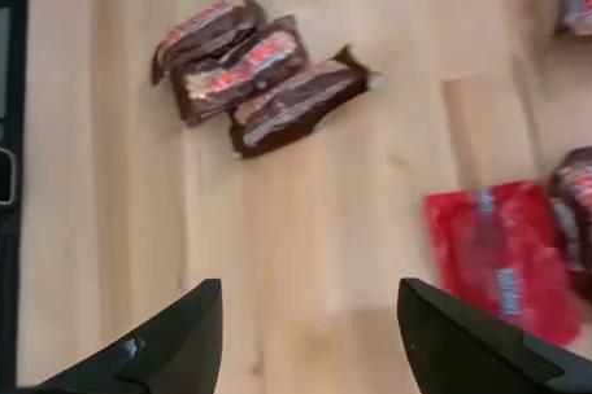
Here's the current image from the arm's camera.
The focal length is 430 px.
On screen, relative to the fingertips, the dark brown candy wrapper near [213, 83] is higher.
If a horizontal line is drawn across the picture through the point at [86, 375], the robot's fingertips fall above it.
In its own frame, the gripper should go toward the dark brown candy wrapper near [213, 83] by 0.057 m to the left and 0.048 m up.
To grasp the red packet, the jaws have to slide right.
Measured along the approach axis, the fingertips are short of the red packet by 0.113 m.
